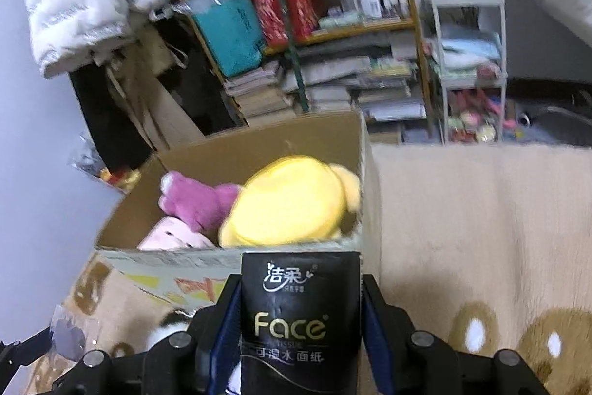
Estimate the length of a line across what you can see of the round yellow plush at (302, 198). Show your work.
Actual span ≈ 8.6 cm
Edge pixels: (232, 207), (345, 193)
Span in the image = √((345 − 232)² + (207 − 193)²) = 114 px
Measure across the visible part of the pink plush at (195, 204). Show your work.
Actual span ≈ 4.7 cm
Edge pixels: (190, 229), (201, 183)
Span in the image = √((201 − 190)² + (229 − 183)²) = 47 px
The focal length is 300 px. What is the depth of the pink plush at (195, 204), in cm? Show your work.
Depth = focal length × actual span / span in the image = 300 × 4.7 / 47 = 30.0 cm
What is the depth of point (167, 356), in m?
0.07
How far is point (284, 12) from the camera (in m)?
0.71
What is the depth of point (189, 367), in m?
0.07
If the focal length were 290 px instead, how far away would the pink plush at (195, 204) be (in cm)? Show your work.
Depth = focal length × actual span / span in the image = 290 × 4.7 / 47 = 29.0 cm
